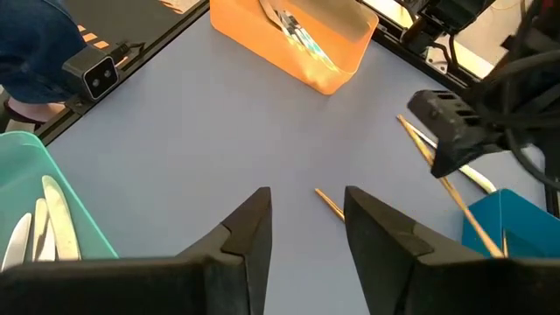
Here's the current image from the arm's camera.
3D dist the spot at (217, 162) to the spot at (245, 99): 112 mm
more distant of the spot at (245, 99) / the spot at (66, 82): The spot at (245, 99)
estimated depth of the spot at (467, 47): 730 mm
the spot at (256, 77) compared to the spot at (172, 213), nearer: The spot at (172, 213)
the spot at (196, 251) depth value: 60 mm
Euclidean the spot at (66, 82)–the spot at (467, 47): 871 mm
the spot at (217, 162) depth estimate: 362 mm
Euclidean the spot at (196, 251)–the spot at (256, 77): 409 mm
